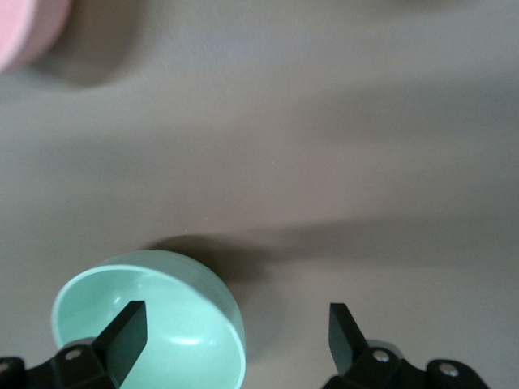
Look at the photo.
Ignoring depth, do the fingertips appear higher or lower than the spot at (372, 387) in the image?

higher

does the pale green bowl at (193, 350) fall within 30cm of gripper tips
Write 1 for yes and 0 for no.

1

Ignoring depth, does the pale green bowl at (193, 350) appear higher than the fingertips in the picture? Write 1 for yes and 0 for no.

0

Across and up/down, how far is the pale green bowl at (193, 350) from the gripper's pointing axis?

4.5cm to the left and 8.1cm down

